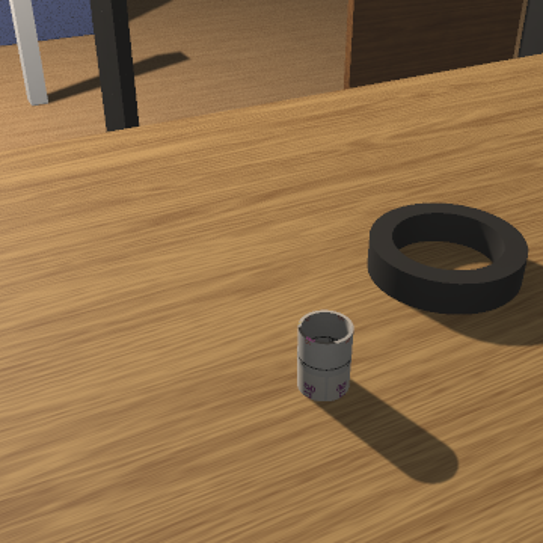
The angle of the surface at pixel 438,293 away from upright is 0 degrees.
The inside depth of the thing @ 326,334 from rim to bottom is 0.03 m.
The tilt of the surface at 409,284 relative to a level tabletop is 89 degrees.
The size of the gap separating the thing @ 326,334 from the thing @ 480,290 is 0.08 m.
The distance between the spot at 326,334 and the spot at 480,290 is 0.11 m.
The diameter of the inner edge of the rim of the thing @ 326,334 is 0.03 m.
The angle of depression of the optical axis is 33 degrees.
